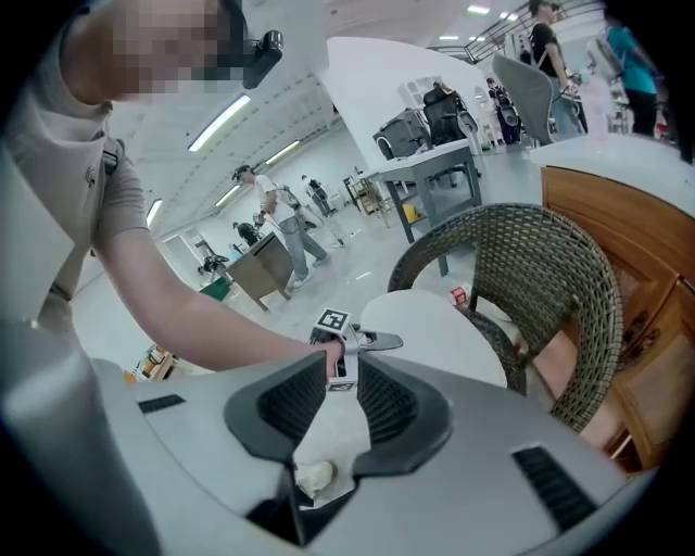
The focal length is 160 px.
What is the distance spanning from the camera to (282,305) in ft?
6.503

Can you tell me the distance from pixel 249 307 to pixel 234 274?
103.2 cm

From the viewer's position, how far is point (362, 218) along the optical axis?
3.328 metres

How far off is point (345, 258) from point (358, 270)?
45.6 cm

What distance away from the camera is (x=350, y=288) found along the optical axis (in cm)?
157.4

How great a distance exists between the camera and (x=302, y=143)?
177.75 inches

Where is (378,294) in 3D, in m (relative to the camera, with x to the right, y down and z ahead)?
(0.249, 0.167, 1.297)

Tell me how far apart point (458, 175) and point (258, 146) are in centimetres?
472.6

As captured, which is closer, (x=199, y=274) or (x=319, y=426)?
(x=319, y=426)

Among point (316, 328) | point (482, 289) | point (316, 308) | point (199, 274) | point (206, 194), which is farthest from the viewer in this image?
point (199, 274)

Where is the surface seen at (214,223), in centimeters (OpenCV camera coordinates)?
(-511.1, -195.8, 516.4)

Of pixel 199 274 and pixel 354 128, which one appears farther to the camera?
pixel 199 274

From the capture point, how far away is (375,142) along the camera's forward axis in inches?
95.01

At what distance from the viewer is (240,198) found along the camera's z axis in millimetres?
5107

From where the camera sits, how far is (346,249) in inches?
93.95

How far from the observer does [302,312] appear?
5.407ft

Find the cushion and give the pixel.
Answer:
(434, 331)

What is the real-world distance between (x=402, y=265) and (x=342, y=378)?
37.9cm
